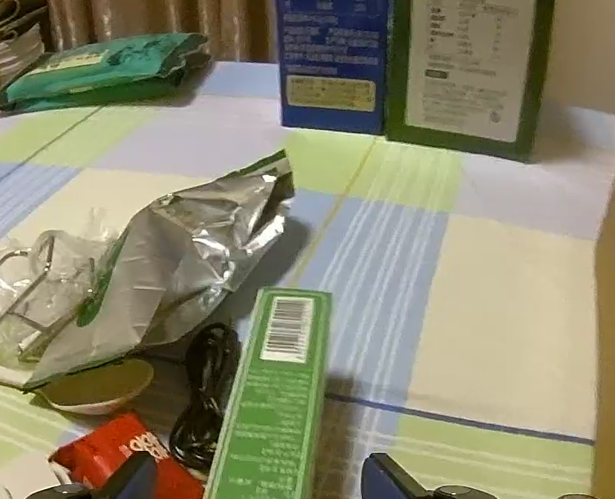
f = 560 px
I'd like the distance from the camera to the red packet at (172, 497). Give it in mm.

Roughly 195 mm.

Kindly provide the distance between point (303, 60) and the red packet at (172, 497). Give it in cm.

Roughly 35.9 cm in a straight line.

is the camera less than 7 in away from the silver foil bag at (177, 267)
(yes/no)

No

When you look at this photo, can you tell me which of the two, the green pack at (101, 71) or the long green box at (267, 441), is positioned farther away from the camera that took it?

The green pack, by depth.

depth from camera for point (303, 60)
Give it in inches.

The depth is 17.7 in.

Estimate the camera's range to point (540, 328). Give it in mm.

I'd estimate 287 mm.

